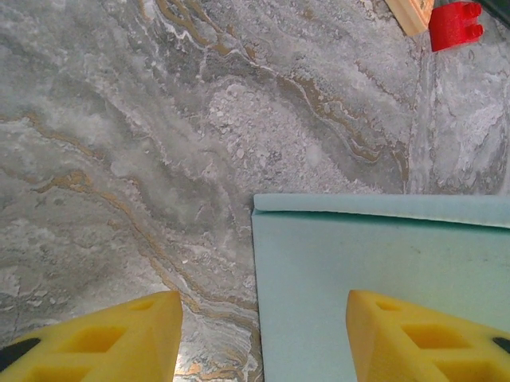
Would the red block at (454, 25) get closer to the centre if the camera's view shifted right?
yes
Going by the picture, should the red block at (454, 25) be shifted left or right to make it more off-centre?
right
